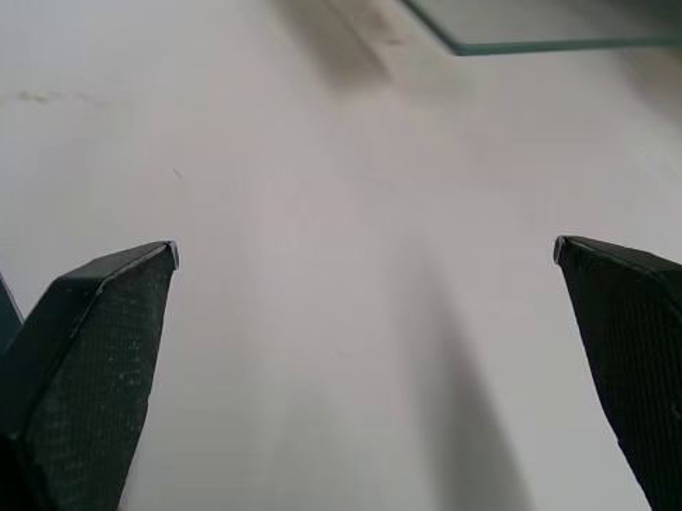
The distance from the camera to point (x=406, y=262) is 6 inches.
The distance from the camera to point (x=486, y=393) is 5 inches.
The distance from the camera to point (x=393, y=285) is 6 inches.
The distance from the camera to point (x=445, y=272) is 6 inches.
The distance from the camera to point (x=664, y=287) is 3 inches.
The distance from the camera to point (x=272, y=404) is 5 inches.
